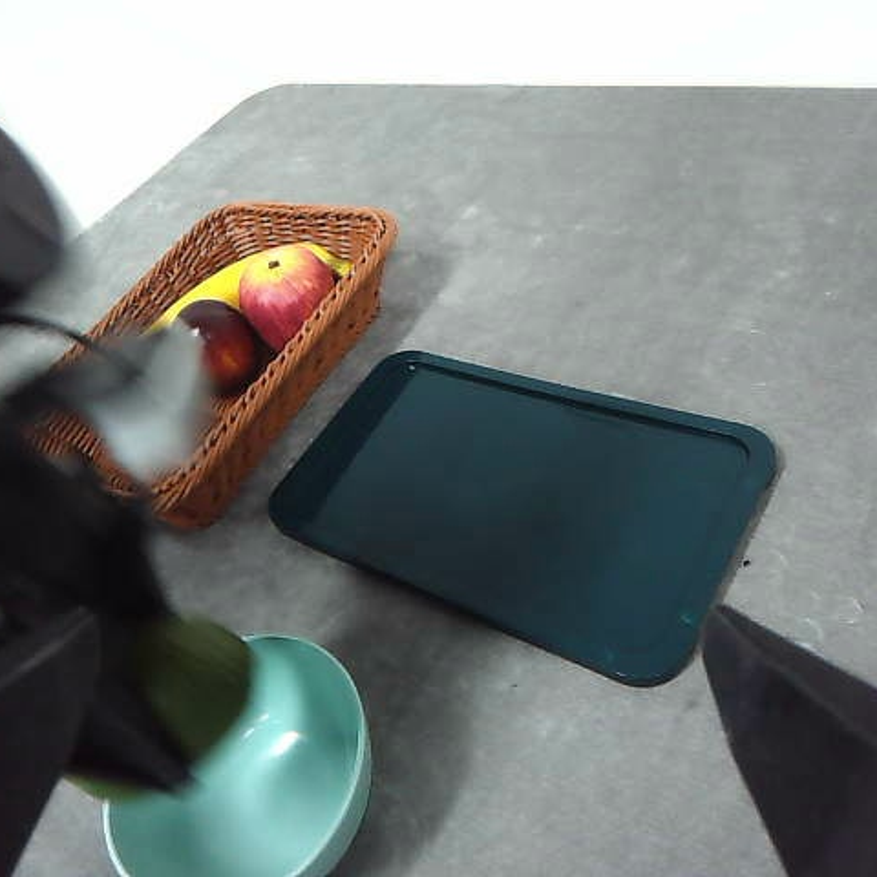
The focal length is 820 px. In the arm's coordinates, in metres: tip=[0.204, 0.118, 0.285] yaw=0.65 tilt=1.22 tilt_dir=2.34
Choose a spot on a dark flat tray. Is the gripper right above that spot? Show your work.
Dark flat tray: pixel (532, 510)
Spot straight below the gripper: below the image
Offset right in the image ≈ -0.005 m
Offset up in the image ≈ 0.244 m
Image right, in the arm's axes = (cos(yaw), sin(yaw)) = (cos(0.65), sin(0.65)) = (0.796, 0.605)
Image up, in the arm's axes = (-sin(yaw), cos(yaw)) = (-0.605, 0.796)
Move = offset right · image right + offset up · image up = -0.005 · (0.796, 0.605) + 0.244 · (-0.605, 0.796) = (-0.152, 0.191) m
Goal = tip + move = (0.204, 0.118) + (-0.152, 0.191) = (0.052, 0.309) m
Distance to move = √((-0.152)² + 0.191²) = 0.244 m
Lined up (within 0.02 m)? 0.244 ≥ 0.02, so no
